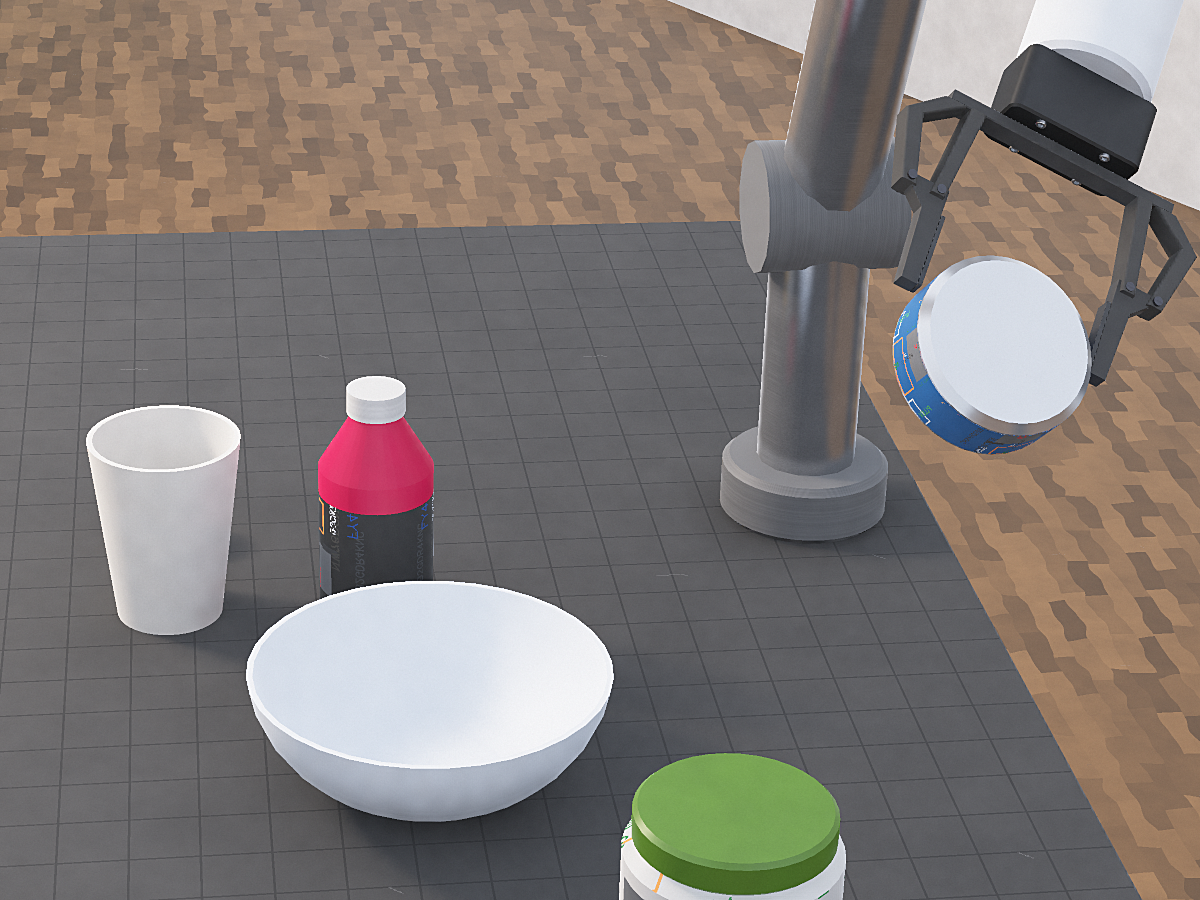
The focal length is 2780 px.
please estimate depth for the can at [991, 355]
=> about 4.0 feet
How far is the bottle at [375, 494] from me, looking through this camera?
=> about 4.6 feet
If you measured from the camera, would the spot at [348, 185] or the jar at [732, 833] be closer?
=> the jar at [732, 833]
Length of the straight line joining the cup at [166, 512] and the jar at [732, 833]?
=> about 1.5 feet
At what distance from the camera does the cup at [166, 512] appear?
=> about 4.7 feet
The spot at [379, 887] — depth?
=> about 4.2 feet
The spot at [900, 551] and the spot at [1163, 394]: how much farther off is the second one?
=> about 6.1 feet
